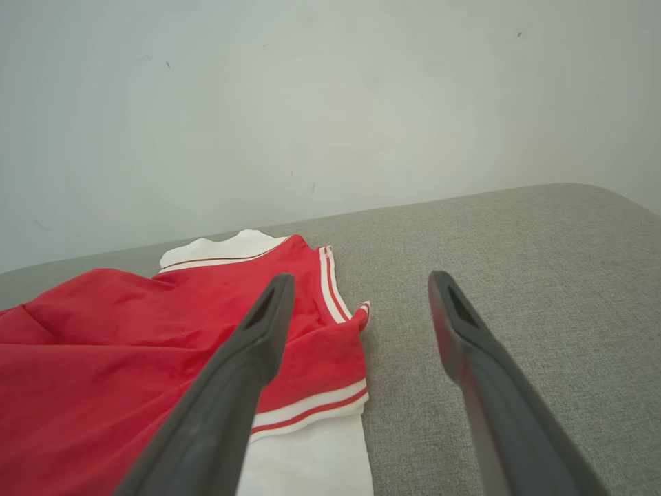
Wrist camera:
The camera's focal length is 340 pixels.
in the picture how much farther away the spot at (320, 151) is than the spot at (196, 446)
(a) 39.8in
(b) 11.1in
(c) 21.0in
Answer:
(c)
in the picture how much farther away the spot at (589, 216) is than the spot at (121, 459)
(a) 5.5in
(b) 8.0in
Answer:
(a)
in the picture how much farther away the spot at (44, 109) is than the spot at (361, 280)
(a) 19.4in
(b) 57.4in
(c) 33.4in
(d) 11.3in
Answer:
(d)
Next, the distance between the spot at (634, 96) and the spot at (361, 280).
(a) 4.8in
(b) 10.5in
(c) 22.9in
(d) 2.2in
Answer:
(c)
